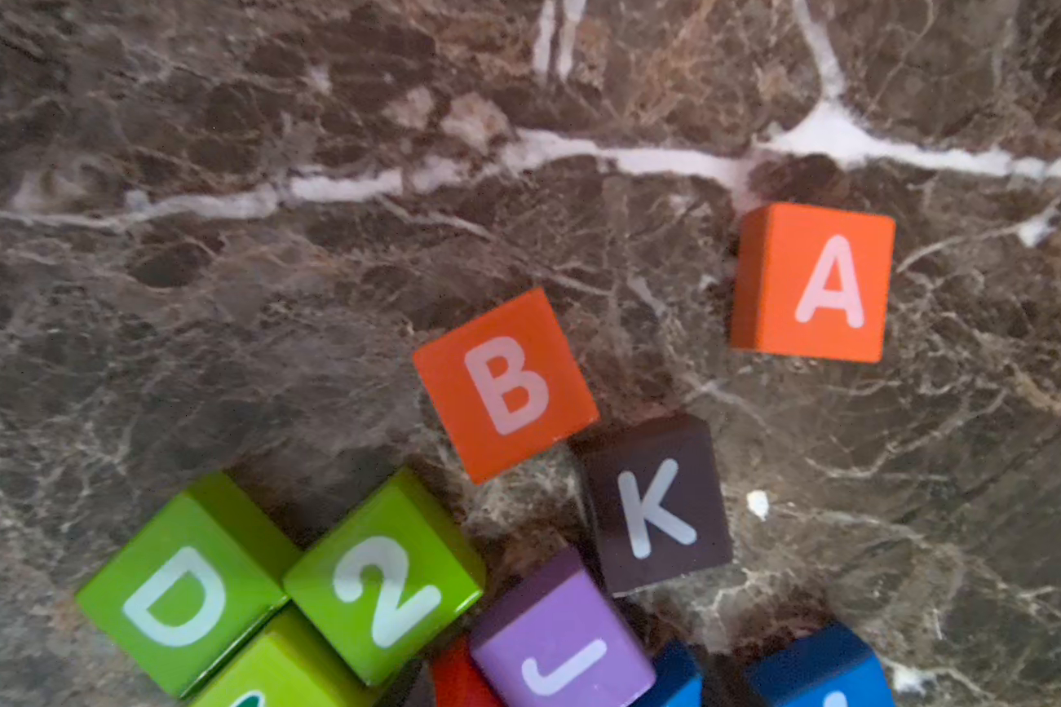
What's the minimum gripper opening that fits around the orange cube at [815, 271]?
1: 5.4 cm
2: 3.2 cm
2
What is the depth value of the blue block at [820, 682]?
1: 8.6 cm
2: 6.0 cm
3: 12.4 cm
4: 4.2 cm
3
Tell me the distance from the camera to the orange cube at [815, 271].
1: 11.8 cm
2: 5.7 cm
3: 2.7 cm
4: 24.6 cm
1
